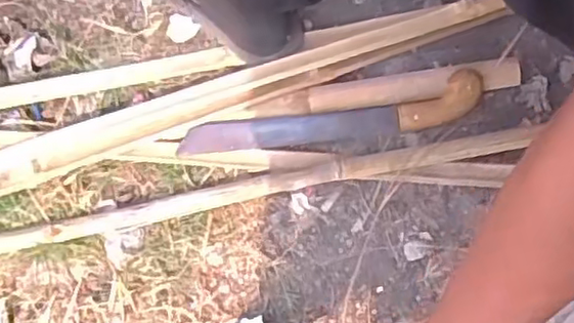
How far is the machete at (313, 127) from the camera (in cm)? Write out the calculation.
Edge pixels: (179, 155), (484, 91)
Real size ≈ 33.3 cm
Size in pixels = √((484 - 179)² + (155 - 91)²) = 312 px
Focal length ≈ 670 px
Depth = focal length × real size / size in pixels = 670 × 33.3 / 312 = 71.5 cm
